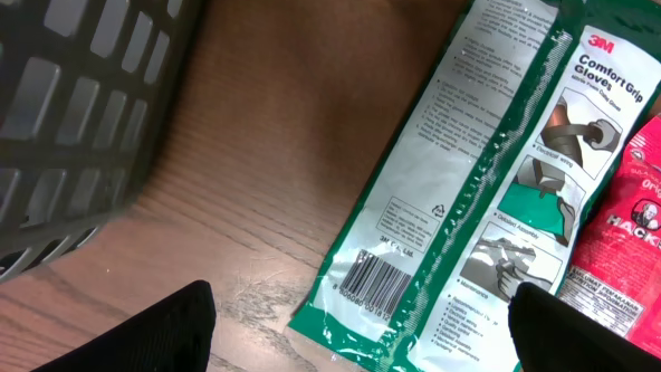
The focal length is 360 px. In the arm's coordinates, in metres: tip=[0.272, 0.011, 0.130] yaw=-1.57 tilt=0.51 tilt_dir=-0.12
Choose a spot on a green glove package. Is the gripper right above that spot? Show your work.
Green glove package: at (564, 49)
Going straight down, the gripper lands at: (341, 241)
Error right in the picture ≈ 0.136 m
Error up in the picture ≈ 0.120 m
Picture right, in the arm's axes = (cos(yaw), sin(yaw)) = (cos(-1.57), sin(-1.57)) = (0.001, -1.000)
Picture up, in the arm's axes = (-sin(yaw), cos(yaw)) = (1.000, 0.001)
Move = error right × picture right + error up × picture up = 0.136 × (0.001, -1.000) + 0.120 × (1.000, 0.001) = (0.120, -0.136) m
New position = tip + move = (0.272, 0.011) + (0.120, -0.136) = (0.392, -0.125) m
Distance to move = √(0.120² + (-0.136)²) = 0.181 m
Lined up (within 0.02 m)? 0.181 ≥ 0.02, so no
